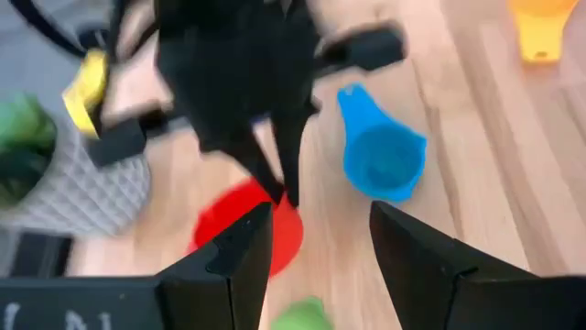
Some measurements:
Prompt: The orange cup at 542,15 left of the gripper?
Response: nope

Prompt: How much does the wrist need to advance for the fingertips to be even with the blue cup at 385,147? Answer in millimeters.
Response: 190 millimeters

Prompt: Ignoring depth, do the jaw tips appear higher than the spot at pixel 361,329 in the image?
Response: yep

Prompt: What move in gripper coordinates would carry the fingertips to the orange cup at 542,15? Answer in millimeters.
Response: 246 millimeters to the right, then 100 millimeters up, then 246 millimeters forward

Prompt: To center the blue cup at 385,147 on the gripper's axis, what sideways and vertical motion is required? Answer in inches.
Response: 3.1 inches to the right, then 1.0 inches down

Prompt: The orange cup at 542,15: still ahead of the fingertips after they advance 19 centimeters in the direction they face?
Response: yep

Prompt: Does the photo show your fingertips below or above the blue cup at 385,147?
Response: below

